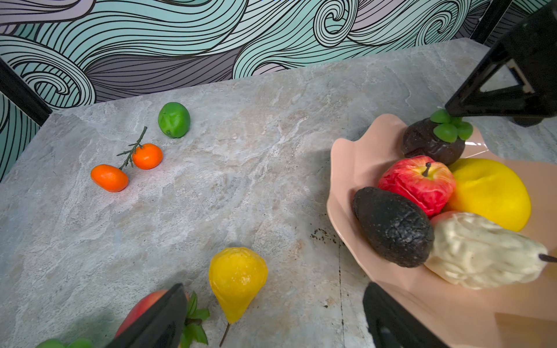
**In a left-right mirrored copy of the photo, which side of the avocado is the pear on, left or right?**
Right

**From the camera's view, to which side is the beige ball displaced from the gripper, left or right?**
Right

**To keep clear of the beige ball, which way should the gripper head, left or right, from the camera's view?**
Left

**If you stood behind the lens, would the lemon be on your right compared to the avocado?**
Yes

**Treating the picture as a map oriented with north at the top, which is further south: the lemon or the beige ball?**
The beige ball

**If the picture were reflected across its vertical centre line, is the lemon then to the left or right of the pear?**
Left

